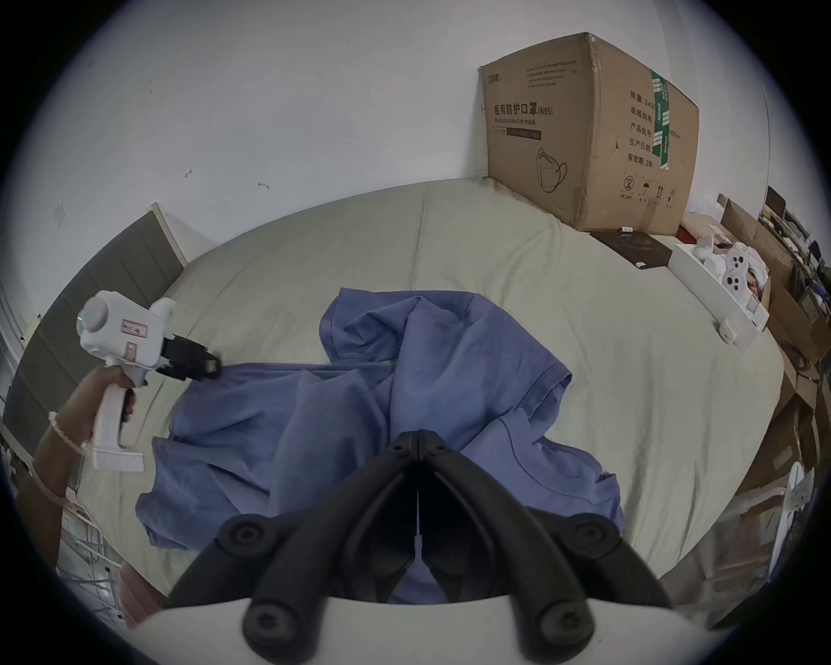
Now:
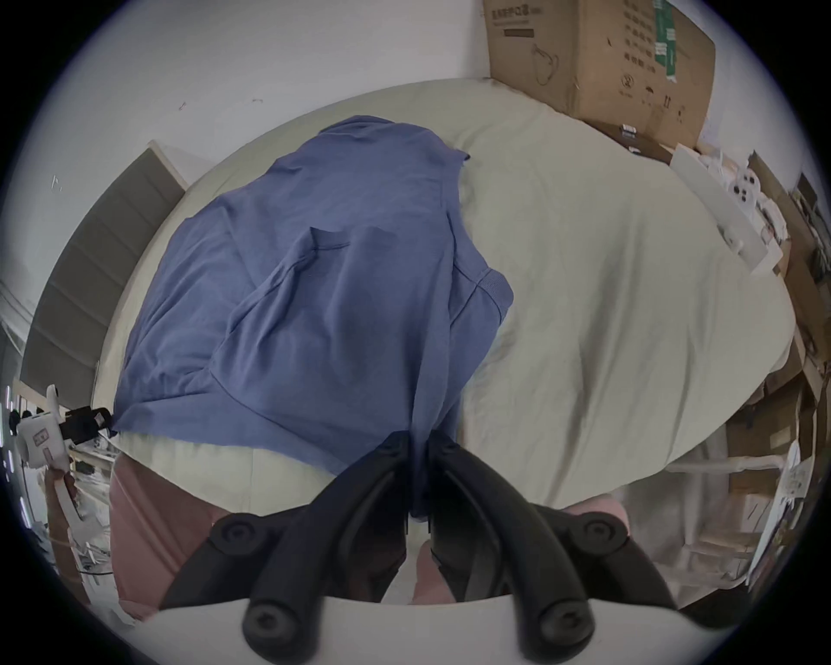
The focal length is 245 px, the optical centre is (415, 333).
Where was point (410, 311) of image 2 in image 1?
hidden
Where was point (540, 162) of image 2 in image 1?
[576, 315]
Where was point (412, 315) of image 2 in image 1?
hidden
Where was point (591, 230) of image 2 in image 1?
[627, 397]
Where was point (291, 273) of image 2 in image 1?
hidden
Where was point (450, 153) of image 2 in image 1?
[501, 318]
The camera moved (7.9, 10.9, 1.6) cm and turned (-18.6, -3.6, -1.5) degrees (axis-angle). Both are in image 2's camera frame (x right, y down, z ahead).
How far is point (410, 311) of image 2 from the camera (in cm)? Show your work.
Match in image 1: hidden, so can't triangulate
Depth ~ 17.0 cm
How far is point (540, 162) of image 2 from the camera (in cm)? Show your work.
Match in image 1: (576, 315)
Lens distortion: too large to triangulate
Depth ~ 23.5 cm
